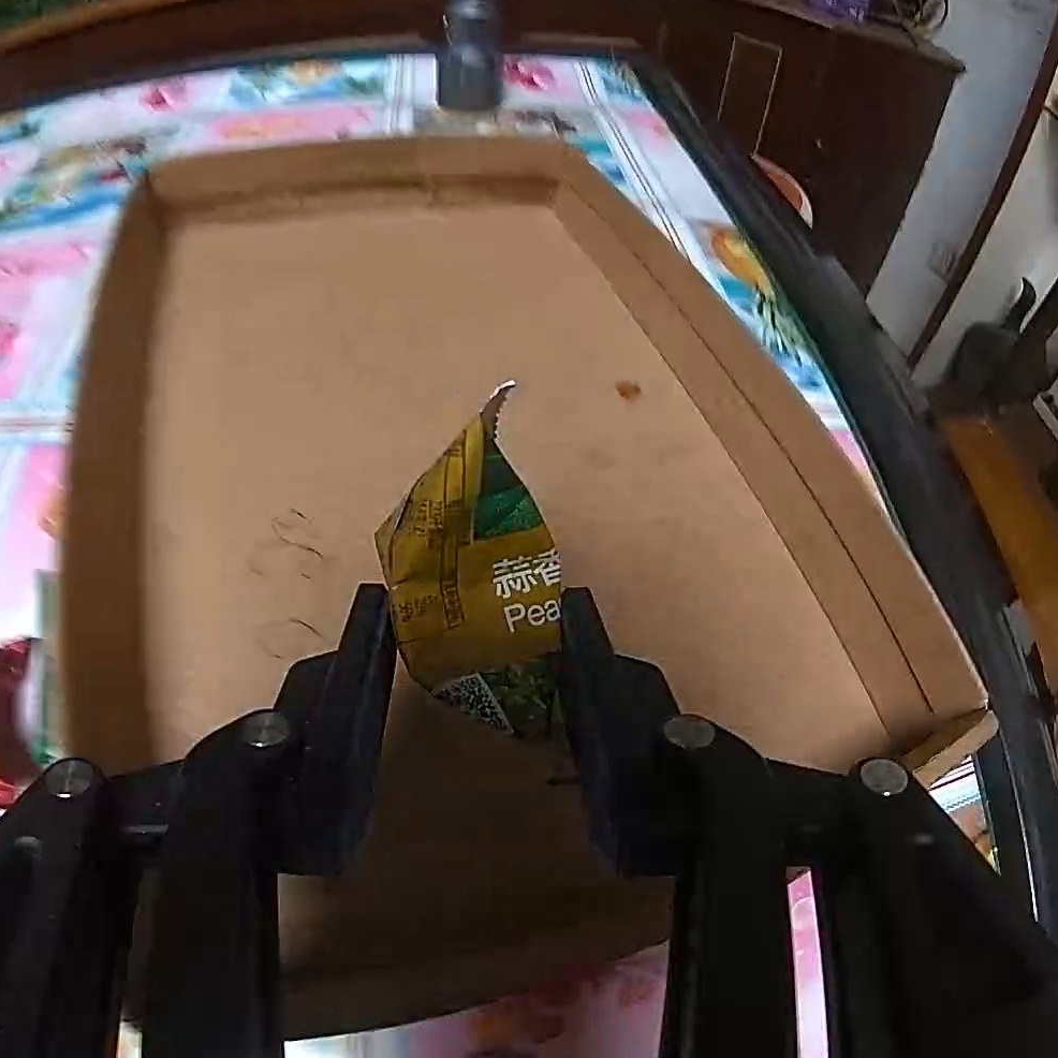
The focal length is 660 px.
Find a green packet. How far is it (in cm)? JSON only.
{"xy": [468, 553], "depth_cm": 11.0}
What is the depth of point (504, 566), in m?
0.110
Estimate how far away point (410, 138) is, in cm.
28.0
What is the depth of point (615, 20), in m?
1.072
